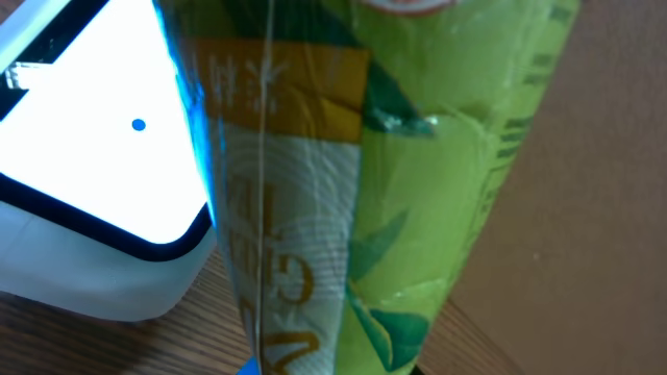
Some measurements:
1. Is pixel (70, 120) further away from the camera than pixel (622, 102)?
No.
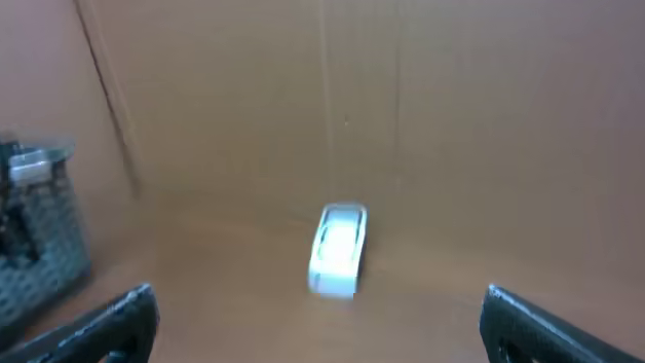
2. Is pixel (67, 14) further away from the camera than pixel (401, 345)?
Yes.
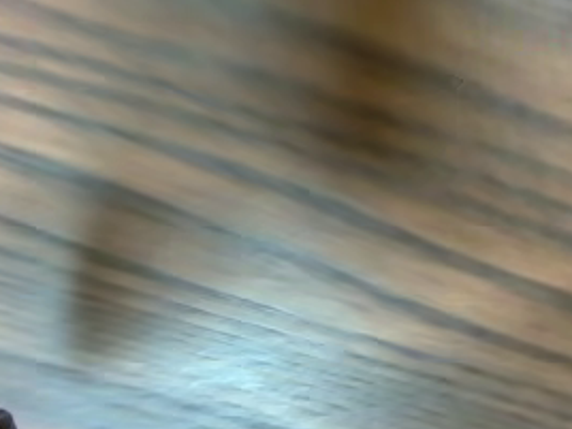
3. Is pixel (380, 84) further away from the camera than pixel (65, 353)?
No.
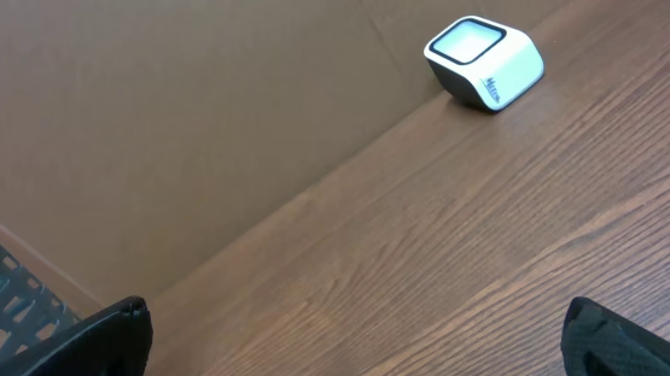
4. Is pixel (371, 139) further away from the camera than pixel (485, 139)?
Yes.
